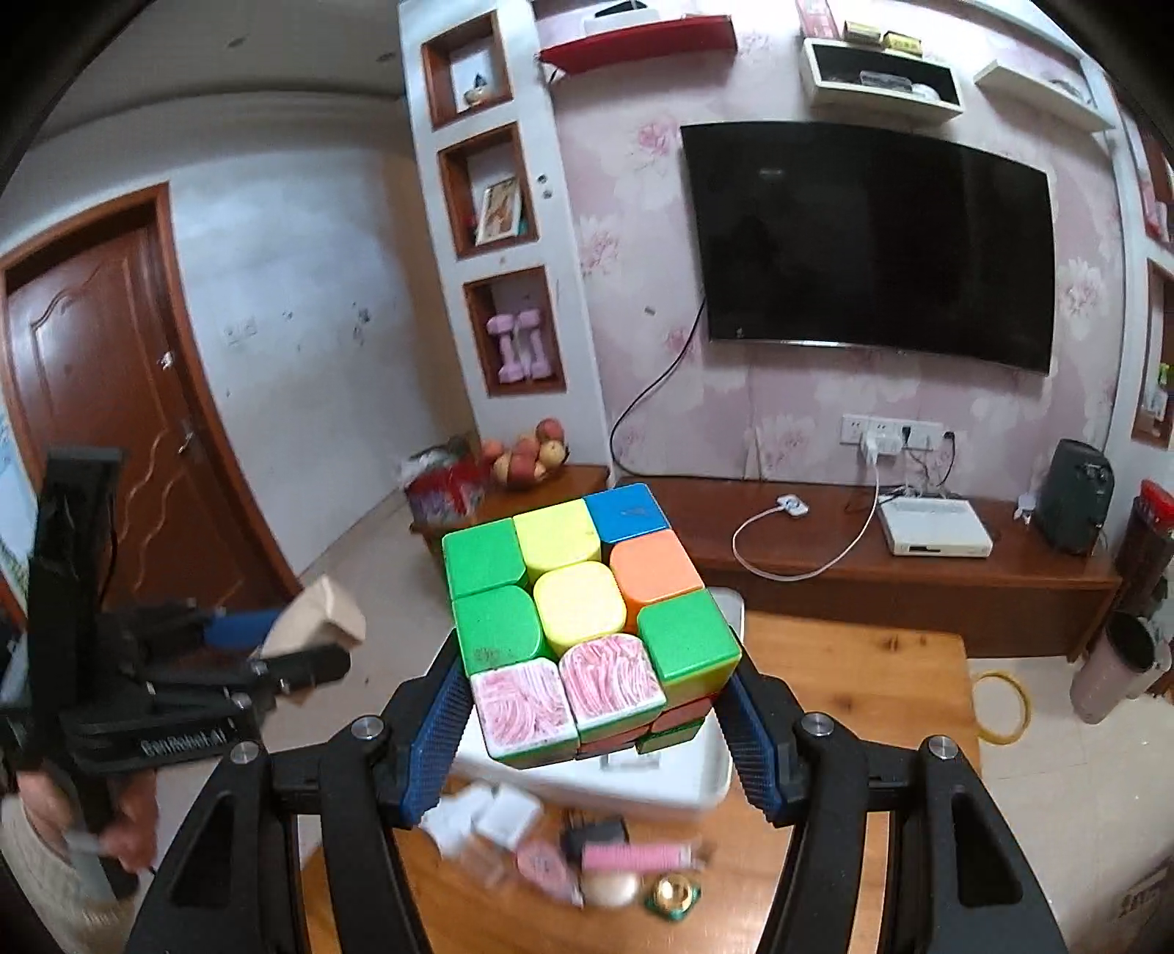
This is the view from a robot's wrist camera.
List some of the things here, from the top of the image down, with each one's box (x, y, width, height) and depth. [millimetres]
1. picture frame: [475, 176, 47, 70], 1090 mm
2. pink dumbbell: [515, 309, 37, 71], 1349 mm
3. pink dumbbell: [486, 314, 40, 70], 1284 mm
4. white router box: [880, 497, 113, 61], 980 mm
5. white plastic tray: [452, 588, 292, 230], 382 mm
6. pink tube: [581, 842, 119, 31], 293 mm

